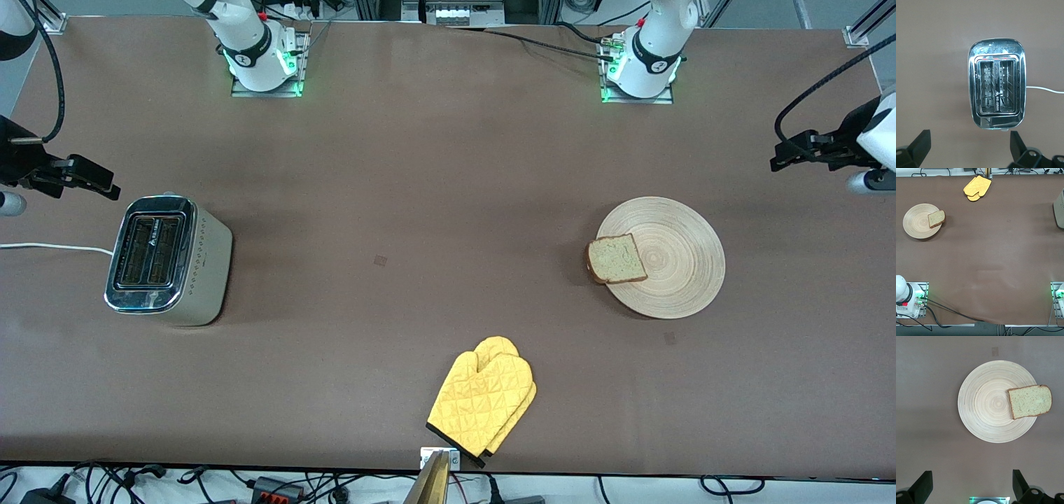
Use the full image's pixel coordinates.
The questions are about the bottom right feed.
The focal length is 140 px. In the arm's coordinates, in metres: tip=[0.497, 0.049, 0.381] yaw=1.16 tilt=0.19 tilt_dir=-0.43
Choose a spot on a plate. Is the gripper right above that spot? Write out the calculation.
Plate: at (987, 406)
Going straight down, the gripper lands at: (979, 411)
Offset right in the picture ~ 0.033 m
Offset up in the picture ~ 0.017 m
Picture right, in the arm's axes = (cos(yaw), sin(yaw)) = (cos(1.16), sin(1.16)) = (0.399, 0.917)
Picture up, in the arm's axes = (-sin(yaw), cos(yaw)) = (-0.917, 0.399)
Move = offset right * picture right + offset up * picture up = 0.033 * (0.399, 0.917) + 0.017 * (-0.917, 0.399) = (-0.002, 0.037) m
Target = tip + move = (0.497, 0.049) + (-0.002, 0.037) = (0.495, 0.086) m
Length of the move = sqrt((-0.002)**2 + 0.037**2) = 0.037 m
Lined up (within 0.02 m)? 0.037 >= 0.02, so no
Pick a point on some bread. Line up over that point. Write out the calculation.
Bread: at (1030, 401)
Going straight down, the gripper lands at: (979, 411)
Offset right in the picture ~ 0.184 m
Offset up in the picture ~ 0.039 m
Picture right, in the arm's axes = (cos(yaw), sin(yaw)) = (cos(1.16), sin(1.16)) = (0.399, 0.917)
Picture up, in the arm's axes = (-sin(yaw), cos(yaw)) = (-0.917, 0.399)
Move = offset right * picture right + offset up * picture up = 0.184 * (0.399, 0.917) + 0.039 * (-0.917, 0.399) = (0.038, 0.184) m
Target = tip + move = (0.497, 0.049) + (0.038, 0.184) = (0.535, 0.233) m
Length of the move = sqrt(0.038**2 + 0.184**2) = 0.188 m
Already lined up (within 0.02 m)? 0.188 >= 0.02, so no
